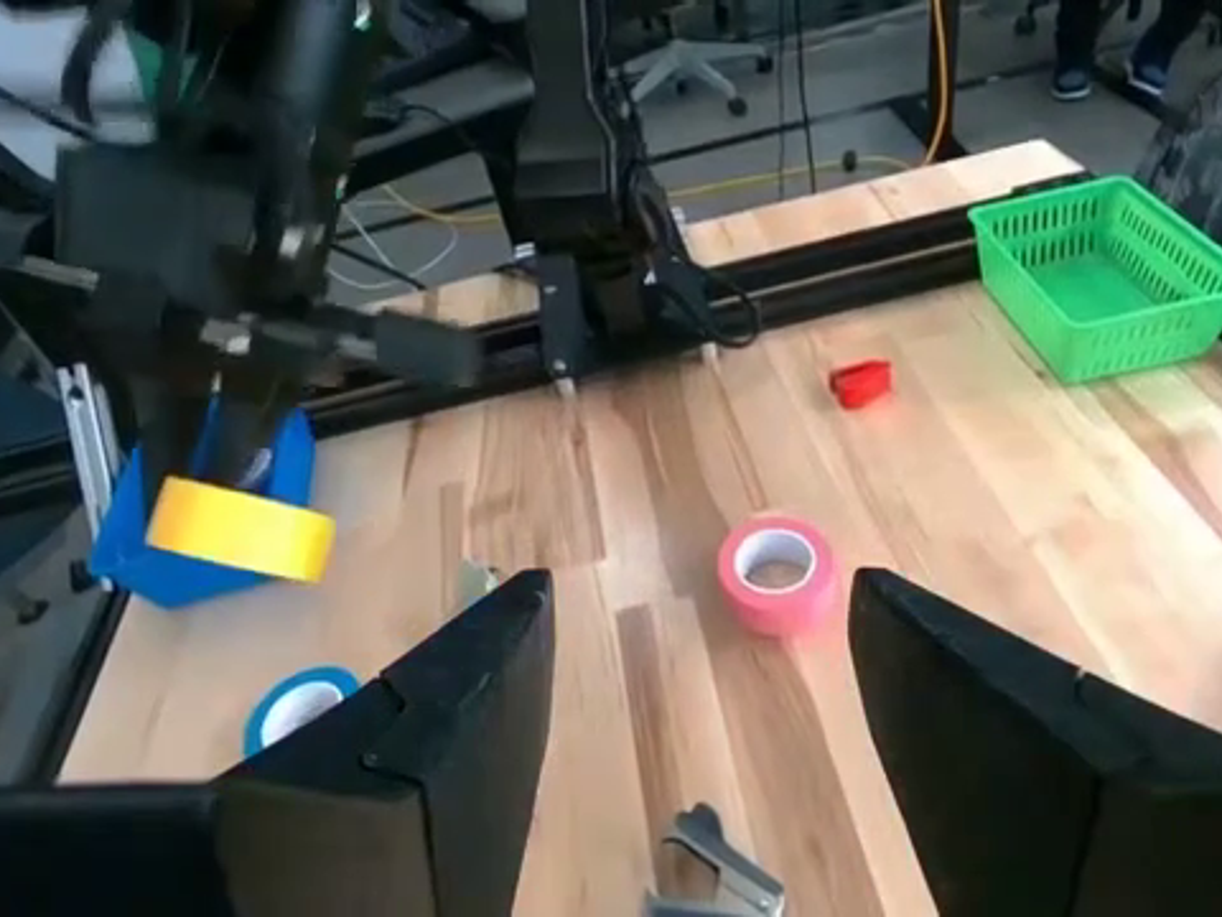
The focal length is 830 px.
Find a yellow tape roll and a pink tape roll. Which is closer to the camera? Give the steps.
Yellow tape roll: at (227, 526), depth ≈ 28.2 cm
Pink tape roll: at (777, 538), depth ≈ 44.8 cm
Depths: 28.2 < 44.8
Closer: yellow tape roll
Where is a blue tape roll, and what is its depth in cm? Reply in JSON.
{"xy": [324, 676], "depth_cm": 43.6}
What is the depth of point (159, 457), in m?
0.308
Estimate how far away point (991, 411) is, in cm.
51.5
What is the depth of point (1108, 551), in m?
0.425
